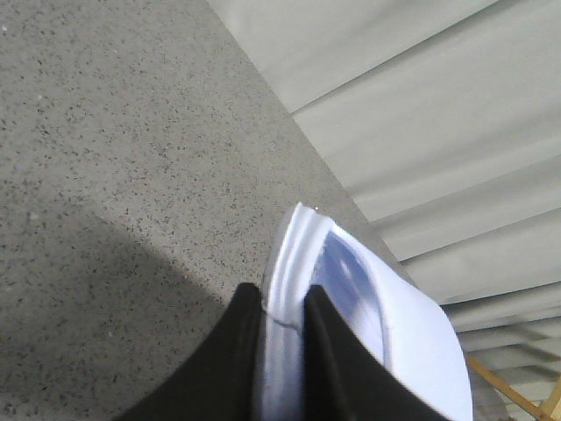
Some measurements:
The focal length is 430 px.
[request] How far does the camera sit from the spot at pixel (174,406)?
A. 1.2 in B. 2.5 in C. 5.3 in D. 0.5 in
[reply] B
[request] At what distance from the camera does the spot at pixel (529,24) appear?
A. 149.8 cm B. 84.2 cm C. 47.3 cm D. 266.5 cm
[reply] C
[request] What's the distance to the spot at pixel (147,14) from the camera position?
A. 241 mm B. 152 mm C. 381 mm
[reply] C
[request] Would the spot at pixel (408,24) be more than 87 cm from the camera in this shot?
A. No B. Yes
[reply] A
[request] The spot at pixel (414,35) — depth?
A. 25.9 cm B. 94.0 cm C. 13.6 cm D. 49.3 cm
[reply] D
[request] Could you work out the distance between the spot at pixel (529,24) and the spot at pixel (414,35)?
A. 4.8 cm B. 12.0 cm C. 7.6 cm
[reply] B
